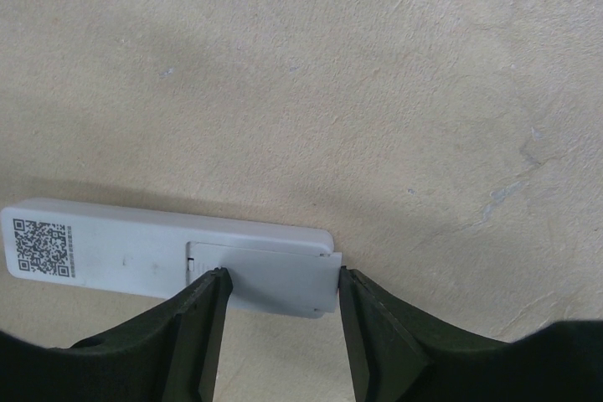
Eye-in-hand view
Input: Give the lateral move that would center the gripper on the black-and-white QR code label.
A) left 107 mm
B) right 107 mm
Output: A) left 107 mm
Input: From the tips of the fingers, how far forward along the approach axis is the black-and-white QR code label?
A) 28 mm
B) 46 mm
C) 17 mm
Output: C) 17 mm
